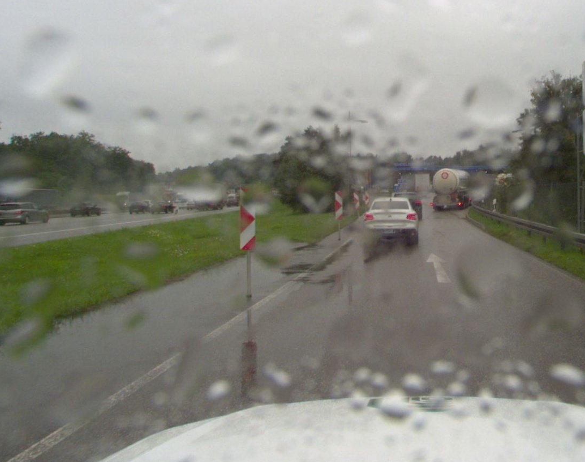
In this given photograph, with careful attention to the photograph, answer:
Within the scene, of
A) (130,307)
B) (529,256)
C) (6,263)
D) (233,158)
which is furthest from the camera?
(6,263)

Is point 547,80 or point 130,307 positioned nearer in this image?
point 130,307

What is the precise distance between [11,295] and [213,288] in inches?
132

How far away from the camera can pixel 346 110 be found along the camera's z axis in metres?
18.4

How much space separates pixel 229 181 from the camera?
8.76 m

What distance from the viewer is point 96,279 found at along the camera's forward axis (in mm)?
10882

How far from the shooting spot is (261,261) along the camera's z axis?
8850mm

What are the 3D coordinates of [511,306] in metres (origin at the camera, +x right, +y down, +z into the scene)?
(3.09, 1.06, 6.90)

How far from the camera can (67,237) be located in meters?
19.7

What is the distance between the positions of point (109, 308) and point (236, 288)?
1.94m

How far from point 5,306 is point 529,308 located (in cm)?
728

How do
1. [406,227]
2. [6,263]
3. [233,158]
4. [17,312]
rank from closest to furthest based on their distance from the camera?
[17,312] → [233,158] → [6,263] → [406,227]

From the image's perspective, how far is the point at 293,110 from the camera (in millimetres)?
8731

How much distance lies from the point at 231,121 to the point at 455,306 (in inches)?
179

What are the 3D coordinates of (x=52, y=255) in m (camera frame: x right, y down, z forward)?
(-5.94, 0.58, 15.23)

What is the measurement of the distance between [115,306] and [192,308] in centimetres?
139

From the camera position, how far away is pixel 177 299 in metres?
8.64

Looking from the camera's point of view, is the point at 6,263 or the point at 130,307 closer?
the point at 130,307

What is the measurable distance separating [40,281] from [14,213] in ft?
105

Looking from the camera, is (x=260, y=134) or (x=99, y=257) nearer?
(x=260, y=134)

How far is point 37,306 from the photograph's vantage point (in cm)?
786

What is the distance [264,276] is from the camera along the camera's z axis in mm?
8783

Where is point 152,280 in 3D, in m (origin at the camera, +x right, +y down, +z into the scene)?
(-2.45, 0.89, 10.58)
